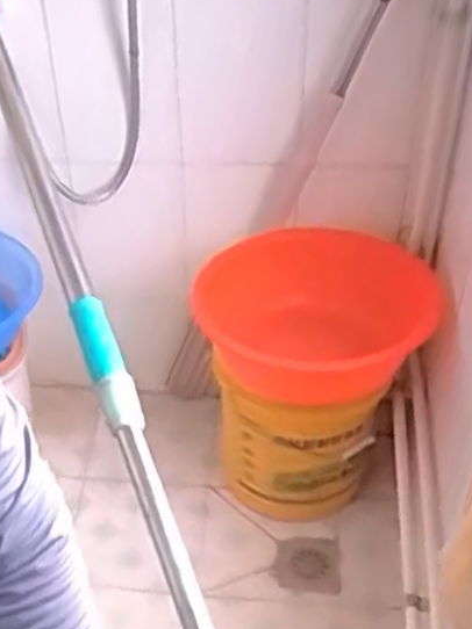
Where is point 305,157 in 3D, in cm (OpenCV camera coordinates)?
(10.4, -23.6, 145.3)

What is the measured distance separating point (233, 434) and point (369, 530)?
30.8 centimetres

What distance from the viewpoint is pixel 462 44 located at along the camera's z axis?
1290 mm

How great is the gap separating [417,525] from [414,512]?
23 mm

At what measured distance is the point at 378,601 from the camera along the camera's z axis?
1.52 meters

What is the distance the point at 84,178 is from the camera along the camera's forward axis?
1.52 metres

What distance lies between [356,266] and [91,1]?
1.793 ft

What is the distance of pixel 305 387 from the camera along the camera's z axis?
1.28 meters

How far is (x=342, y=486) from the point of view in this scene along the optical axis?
1.60 metres

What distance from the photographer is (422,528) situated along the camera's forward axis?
143.9 cm

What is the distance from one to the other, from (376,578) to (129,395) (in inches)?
38.66

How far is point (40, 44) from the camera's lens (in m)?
1.42

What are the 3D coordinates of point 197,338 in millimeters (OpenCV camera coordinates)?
(-74, 48, 1726)

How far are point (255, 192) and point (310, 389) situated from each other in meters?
0.39

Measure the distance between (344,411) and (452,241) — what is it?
14.87 inches

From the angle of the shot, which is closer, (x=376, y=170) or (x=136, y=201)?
(x=376, y=170)

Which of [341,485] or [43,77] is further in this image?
[341,485]

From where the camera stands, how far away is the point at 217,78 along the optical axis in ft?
4.74

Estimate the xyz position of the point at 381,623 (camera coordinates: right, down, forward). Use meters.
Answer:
(0.244, 0.516, 1.484)

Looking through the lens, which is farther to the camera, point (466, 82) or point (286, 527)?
point (286, 527)

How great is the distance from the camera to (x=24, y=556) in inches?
14.26
